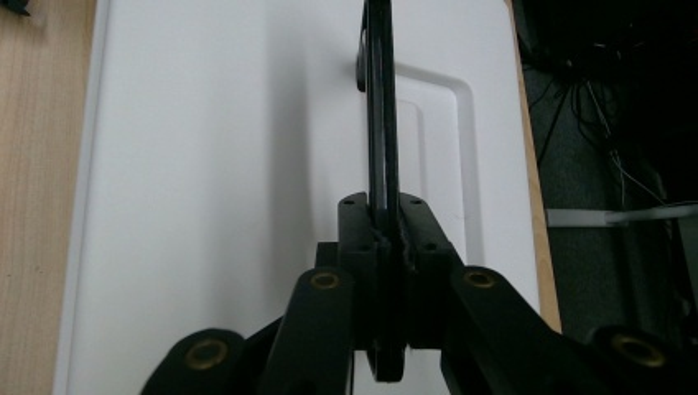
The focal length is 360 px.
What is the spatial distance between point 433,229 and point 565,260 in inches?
58.31

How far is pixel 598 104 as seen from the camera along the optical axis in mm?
1519

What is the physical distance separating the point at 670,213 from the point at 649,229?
420mm

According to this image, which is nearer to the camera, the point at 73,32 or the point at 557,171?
the point at 73,32

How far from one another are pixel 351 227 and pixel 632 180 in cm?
185.1

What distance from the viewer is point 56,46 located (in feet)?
0.765

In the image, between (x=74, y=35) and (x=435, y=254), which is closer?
(x=435, y=254)

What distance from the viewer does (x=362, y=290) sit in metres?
0.080

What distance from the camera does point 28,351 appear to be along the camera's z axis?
0.205 m

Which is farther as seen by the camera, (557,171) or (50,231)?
(557,171)

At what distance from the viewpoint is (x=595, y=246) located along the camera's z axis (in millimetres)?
1400

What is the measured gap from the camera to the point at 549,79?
1.425 meters

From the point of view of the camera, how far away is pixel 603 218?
1.397 metres

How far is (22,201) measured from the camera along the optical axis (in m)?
0.214

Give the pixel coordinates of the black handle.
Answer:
[379, 106]

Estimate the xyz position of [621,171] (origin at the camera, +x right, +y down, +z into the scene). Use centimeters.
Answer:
(115.4, -11.2, 149.2)

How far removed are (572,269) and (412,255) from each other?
151.9cm

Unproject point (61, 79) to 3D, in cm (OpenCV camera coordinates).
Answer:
(-18.7, -7.8, 23.2)
